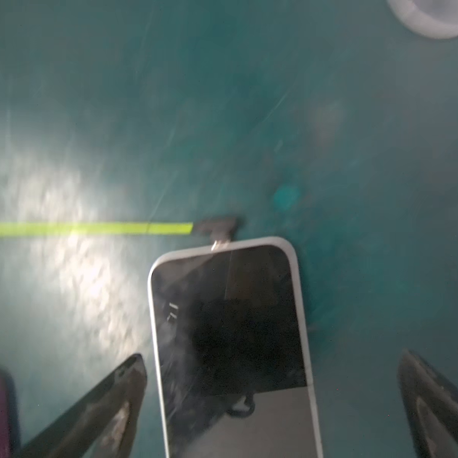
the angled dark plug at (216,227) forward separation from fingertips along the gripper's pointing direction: 6.2 cm
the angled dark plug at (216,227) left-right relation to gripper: left
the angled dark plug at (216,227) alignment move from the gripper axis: 2.9 cm left; 2.4 cm up
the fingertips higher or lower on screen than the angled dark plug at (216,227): lower
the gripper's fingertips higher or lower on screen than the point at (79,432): higher
